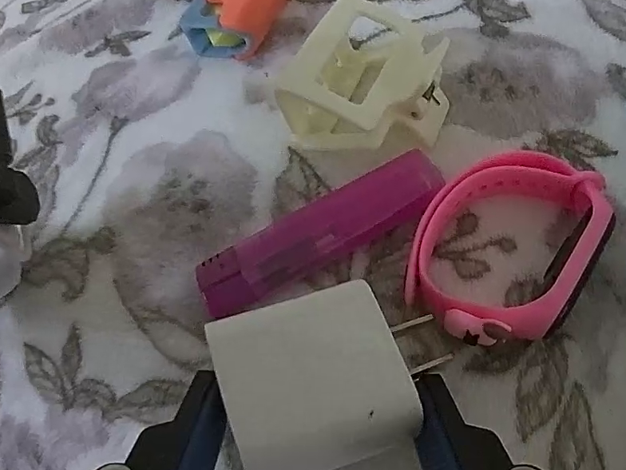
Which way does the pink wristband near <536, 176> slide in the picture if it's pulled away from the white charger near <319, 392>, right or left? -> Right.
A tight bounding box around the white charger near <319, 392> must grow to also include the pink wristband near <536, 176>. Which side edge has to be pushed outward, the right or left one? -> Right.
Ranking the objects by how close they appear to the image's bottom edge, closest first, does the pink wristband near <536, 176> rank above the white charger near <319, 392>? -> No.
